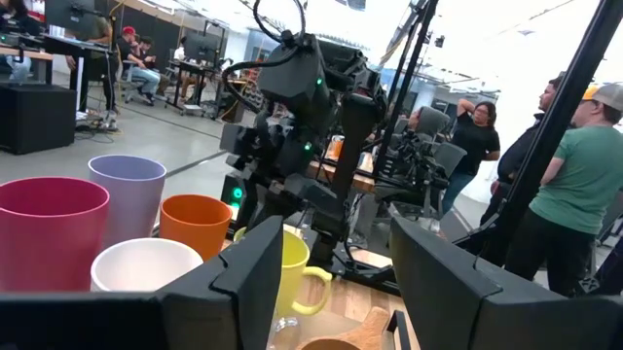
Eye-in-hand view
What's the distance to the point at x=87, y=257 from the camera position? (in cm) 26.4 centimeters
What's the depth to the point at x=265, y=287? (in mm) 79 millimeters
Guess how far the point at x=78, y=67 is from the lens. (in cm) 359.4 centimeters
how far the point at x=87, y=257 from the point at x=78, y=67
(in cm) 438.6 centimeters
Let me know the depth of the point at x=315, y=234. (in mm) 789 millimeters
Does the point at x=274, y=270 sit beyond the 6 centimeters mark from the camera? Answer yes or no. Yes
